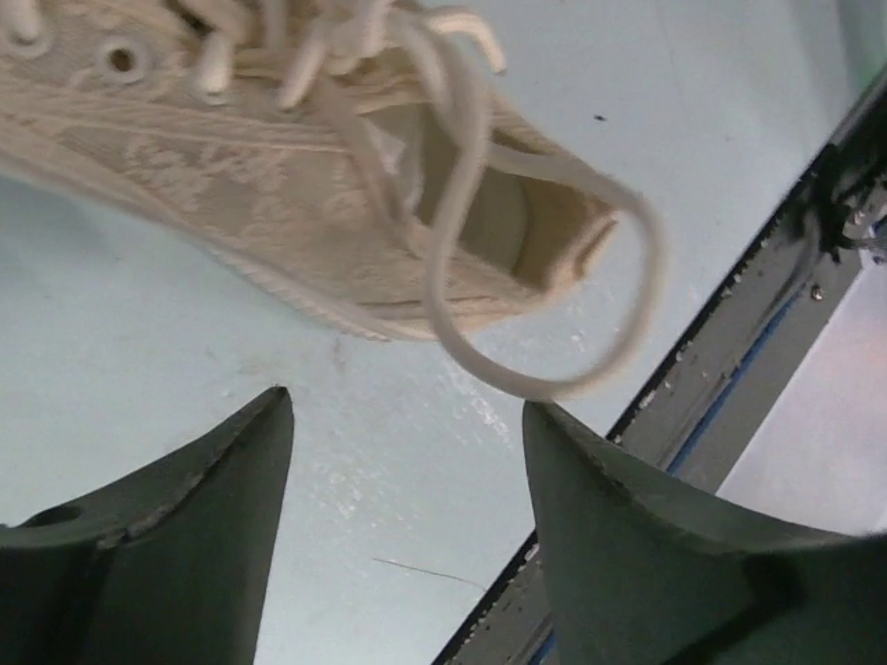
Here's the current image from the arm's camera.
Input: To get the shoe at pixel (x=294, y=128) out of the picture by the longest sideways route, do I slide it right or left? Answer in JSON.
Output: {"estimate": "right"}
Input: Between the shoe at pixel (x=294, y=128) and the image centre, which has the smaller pixel x-coordinate, the centre or the object? Answer in JSON.
Output: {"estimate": "the object"}
Input: If a horizontal line sweeps up the photo from its bottom edge, which would it touch first, the thin dark scratch at pixel (x=404, y=567) or the shoe at pixel (x=294, y=128)? Answer in JSON.
Output: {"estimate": "the thin dark scratch"}
